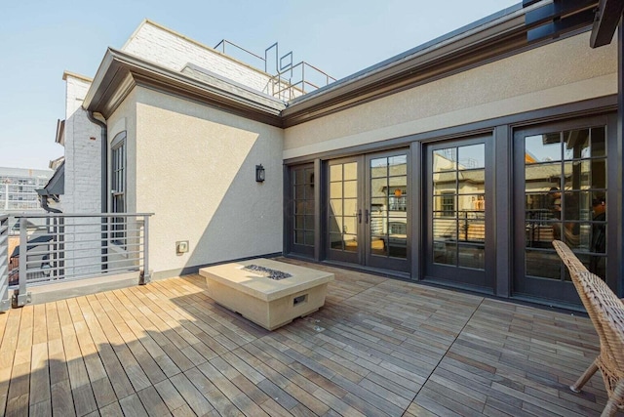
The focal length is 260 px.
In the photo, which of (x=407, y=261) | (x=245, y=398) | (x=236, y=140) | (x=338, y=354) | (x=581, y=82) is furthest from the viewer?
(x=236, y=140)

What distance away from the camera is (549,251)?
2.90 meters

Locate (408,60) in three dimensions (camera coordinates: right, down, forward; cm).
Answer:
(131, -202, 360)

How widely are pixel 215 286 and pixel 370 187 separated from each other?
282 cm

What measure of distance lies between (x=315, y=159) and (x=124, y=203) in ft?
10.9

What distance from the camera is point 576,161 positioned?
2770mm

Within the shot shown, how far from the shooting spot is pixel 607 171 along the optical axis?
8.49ft

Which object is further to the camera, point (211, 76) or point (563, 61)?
point (211, 76)

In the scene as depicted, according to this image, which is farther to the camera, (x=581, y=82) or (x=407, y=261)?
(x=407, y=261)

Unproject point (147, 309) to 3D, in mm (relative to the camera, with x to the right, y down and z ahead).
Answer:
(-1772, 1083, 2846)

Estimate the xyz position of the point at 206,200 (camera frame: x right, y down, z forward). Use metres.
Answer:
(-1.77, -0.13, 4.43)

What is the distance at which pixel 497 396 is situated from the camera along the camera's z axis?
1554mm

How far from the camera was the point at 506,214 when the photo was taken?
3.05 m

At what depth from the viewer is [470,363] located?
1.88 m

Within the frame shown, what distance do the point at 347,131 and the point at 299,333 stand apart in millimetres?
3416

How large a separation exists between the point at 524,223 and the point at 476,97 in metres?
1.62

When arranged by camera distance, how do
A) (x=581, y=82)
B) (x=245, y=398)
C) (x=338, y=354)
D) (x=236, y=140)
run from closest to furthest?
(x=245, y=398) < (x=338, y=354) < (x=581, y=82) < (x=236, y=140)

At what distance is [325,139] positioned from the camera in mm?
4938

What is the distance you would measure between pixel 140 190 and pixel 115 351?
2361mm

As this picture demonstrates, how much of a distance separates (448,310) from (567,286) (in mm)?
1263

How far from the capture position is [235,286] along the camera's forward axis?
253 cm

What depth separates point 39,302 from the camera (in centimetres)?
293

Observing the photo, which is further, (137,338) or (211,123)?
(211,123)
